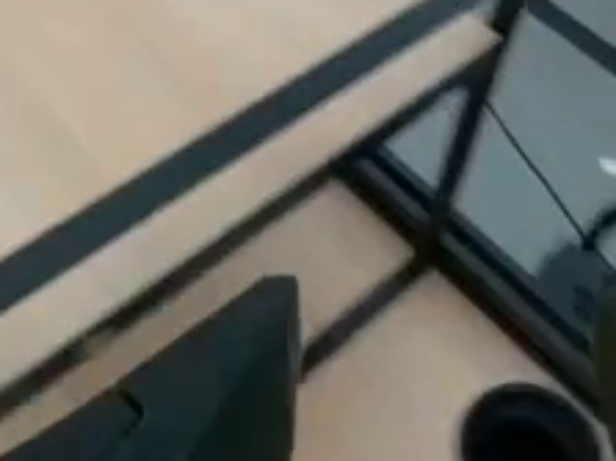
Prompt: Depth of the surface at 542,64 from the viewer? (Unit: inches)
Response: 67.4 in

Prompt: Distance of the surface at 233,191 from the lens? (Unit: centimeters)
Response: 24.8 cm

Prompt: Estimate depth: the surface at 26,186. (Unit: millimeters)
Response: 242 mm

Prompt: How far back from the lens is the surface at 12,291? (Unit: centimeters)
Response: 18.9 cm

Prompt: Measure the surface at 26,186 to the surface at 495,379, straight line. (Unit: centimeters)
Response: 22.9 cm

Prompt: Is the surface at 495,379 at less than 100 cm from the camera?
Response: Yep

